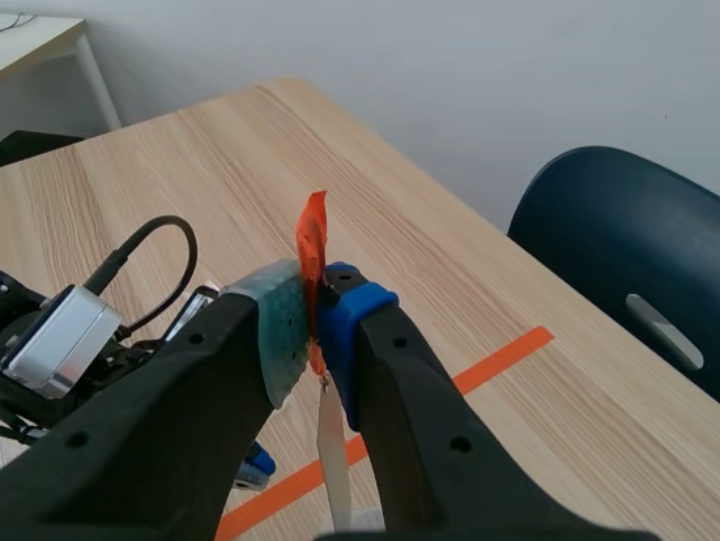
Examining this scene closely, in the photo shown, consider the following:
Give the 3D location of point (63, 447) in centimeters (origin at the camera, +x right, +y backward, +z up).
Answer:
(-3.6, -6.2, -2.2)

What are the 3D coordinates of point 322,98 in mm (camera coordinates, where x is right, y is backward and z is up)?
(-64, -862, 290)

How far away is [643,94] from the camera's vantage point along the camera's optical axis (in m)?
0.945

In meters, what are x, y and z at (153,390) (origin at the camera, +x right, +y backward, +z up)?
(-0.030, -0.074, -0.017)

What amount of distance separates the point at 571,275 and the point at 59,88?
130.6cm

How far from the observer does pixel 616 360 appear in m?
0.479

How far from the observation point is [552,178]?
0.631 meters

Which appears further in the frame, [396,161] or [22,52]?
[22,52]

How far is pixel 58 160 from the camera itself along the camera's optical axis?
77.4cm

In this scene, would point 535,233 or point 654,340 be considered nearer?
point 654,340

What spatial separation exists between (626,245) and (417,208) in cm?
24.9

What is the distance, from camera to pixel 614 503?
0.390 meters

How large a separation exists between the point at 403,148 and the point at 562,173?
62.6 cm

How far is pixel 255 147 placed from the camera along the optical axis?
77.1 cm

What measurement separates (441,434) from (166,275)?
0.575 metres

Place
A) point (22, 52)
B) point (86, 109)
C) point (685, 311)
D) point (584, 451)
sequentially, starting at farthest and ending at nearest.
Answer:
point (86, 109)
point (22, 52)
point (685, 311)
point (584, 451)

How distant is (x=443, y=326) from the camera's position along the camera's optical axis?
520 millimetres

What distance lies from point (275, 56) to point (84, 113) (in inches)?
22.86

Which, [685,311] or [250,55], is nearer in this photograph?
[685,311]

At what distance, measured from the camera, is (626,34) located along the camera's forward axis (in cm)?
89.2

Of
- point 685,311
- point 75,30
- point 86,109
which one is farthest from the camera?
point 86,109

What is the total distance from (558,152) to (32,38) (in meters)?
1.178

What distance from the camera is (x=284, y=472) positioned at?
0.423 meters
